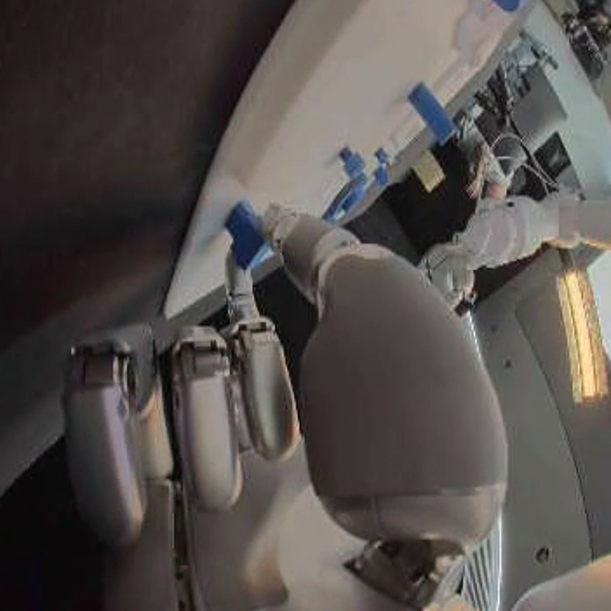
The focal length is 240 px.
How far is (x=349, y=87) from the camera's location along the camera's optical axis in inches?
3.30

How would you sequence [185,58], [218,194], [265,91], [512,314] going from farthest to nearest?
1. [512,314]
2. [218,194]
3. [265,91]
4. [185,58]

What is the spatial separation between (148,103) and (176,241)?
0.223 feet

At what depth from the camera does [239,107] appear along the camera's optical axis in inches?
2.81

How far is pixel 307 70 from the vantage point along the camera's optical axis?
0.209 ft

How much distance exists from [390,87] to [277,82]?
0.266 feet

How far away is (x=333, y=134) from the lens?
0.367ft

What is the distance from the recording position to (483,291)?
2.38 m

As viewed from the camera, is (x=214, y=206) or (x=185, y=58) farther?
(x=214, y=206)

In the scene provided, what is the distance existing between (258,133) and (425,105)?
4.96 inches

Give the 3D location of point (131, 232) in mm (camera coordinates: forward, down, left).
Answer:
(78, -24, 71)

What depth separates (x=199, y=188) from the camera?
0.307 feet

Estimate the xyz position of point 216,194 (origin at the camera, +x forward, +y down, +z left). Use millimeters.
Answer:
(96, -40, 40)

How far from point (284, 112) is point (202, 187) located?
0.04m

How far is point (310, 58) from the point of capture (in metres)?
0.06

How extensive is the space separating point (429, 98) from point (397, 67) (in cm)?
5.2

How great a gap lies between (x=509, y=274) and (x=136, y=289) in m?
3.13

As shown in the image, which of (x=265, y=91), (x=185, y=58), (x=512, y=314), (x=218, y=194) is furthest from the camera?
(x=512, y=314)

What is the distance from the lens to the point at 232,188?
103 mm

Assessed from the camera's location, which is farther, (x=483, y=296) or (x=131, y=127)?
(x=483, y=296)

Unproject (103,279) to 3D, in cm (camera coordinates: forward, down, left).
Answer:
(8.1, -0.9, 9.0)

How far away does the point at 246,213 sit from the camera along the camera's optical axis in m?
0.12

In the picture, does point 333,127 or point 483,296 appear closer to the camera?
point 333,127
